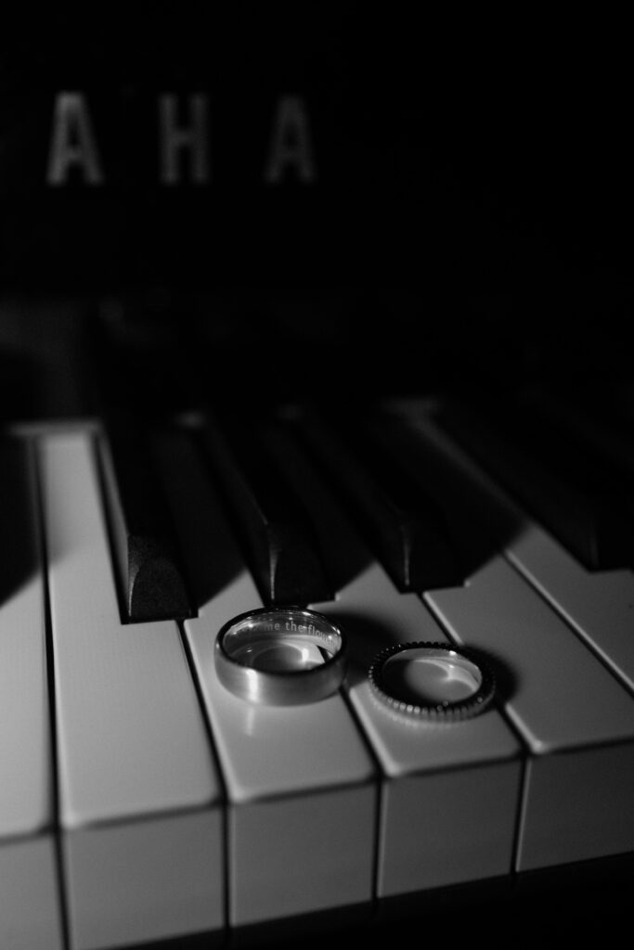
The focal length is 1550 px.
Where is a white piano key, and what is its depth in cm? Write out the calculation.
Position in the image: (273, 746)
Opposite edges: (174, 442), (322, 909)
Apparent size = sqrt((322 - 174)**2 + (909 - 442)**2) = 490 px
Actual size ~ 9.0 cm
Distance = focal length * actual size / apparent size = 1550 * 9.0 / 490 = 28.5 cm
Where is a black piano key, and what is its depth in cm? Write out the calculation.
Position in the image: (142, 530)
Opposite edges: (117, 422), (161, 620)
Apparent size = sqrt((161 - 117)**2 + (620 - 422)**2) = 203 px
Actual size ~ 4.5 cm
Distance = focal length * actual size / apparent size = 1550 * 4.5 / 203 = 34.4 cm
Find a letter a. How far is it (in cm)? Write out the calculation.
Position in the image: (72, 142)
Opposite edges: (70, 92), (86, 184)
Apparent size = sqrt((86 - 70)**2 + (184 - 92)**2) = 93 px
Actual size ~ 2.4 cm
Distance = focal length * actual size / apparent size = 1550 * 2.4 / 93 = 40.0 cm
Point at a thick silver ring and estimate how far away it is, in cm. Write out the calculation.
Position in the image: (280, 657)
Opposite edges: (213, 654), (344, 659)
Apparent size = sqrt((344 - 213)**2 + (659 - 654)**2) = 131 px
Actual size ~ 2.6 cm
Distance = focal length * actual size / apparent size = 1550 * 2.6 / 131 = 30.8 cm
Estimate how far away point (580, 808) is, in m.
0.295
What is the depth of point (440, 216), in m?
0.437
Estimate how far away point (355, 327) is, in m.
0.445
